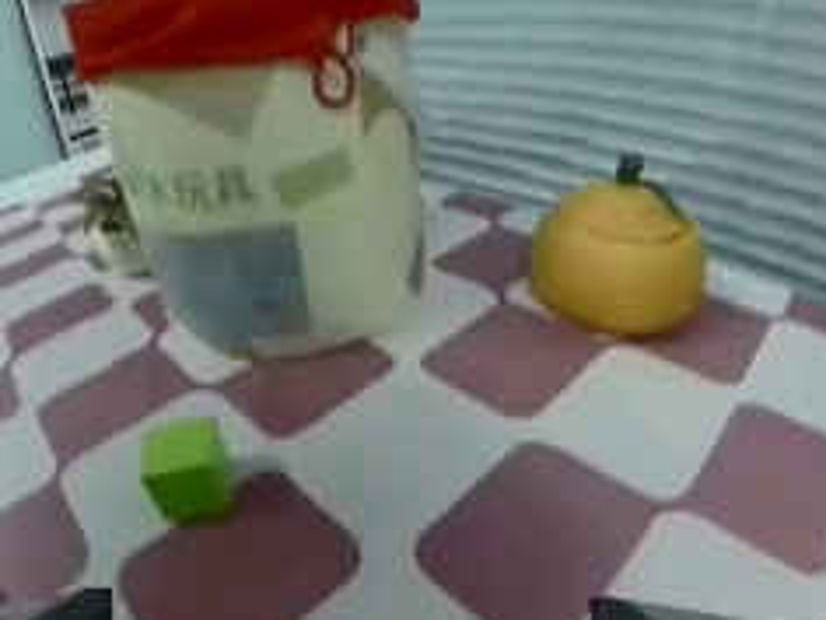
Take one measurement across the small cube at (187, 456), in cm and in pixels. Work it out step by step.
Real size ≈ 4.4 cm
Endpoints: (187, 418), (187, 523)
Apparent size = 523 - 418 = 105 px
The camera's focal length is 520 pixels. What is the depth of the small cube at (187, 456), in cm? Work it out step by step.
Depth = focal length × real size / apparent size = 520 × 4.4 / 105 = 21.8 cm
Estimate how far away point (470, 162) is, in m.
0.579
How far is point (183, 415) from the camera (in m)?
0.270
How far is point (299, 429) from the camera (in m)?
0.252
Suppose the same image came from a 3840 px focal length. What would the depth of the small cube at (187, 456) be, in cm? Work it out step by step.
Depth = focal length × real size / apparent size = 3840 × 4.4 / 105 = 160.9 cm
